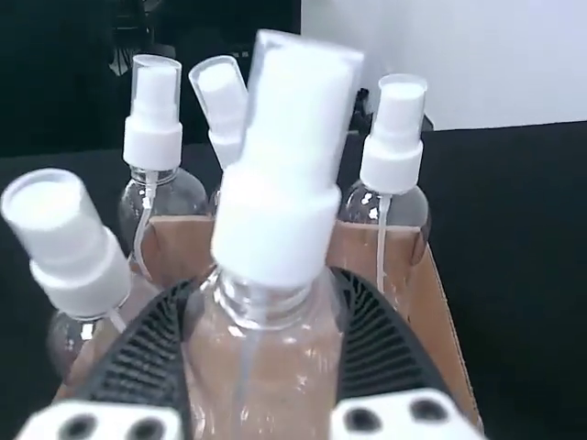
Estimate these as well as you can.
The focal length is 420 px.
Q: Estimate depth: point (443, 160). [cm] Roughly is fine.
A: 36
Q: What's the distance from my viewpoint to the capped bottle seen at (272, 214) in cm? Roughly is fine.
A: 8
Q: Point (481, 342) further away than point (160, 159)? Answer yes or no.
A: yes
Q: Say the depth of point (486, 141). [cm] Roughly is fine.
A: 37
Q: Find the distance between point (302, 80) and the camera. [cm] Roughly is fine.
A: 7
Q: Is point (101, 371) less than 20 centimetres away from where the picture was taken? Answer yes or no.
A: yes
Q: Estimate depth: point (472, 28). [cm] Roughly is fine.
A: 72
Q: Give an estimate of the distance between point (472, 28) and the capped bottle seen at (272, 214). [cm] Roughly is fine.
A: 79
